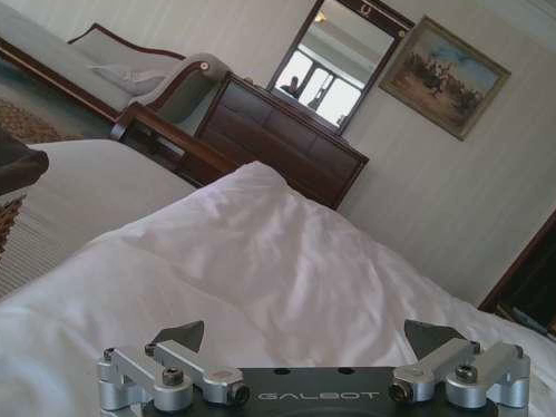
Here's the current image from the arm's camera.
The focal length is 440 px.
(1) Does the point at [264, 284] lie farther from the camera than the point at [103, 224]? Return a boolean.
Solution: False
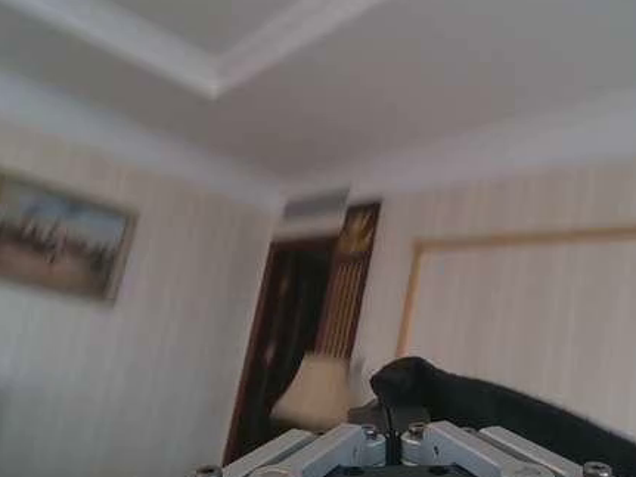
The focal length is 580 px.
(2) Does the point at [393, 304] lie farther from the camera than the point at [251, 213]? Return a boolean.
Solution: False
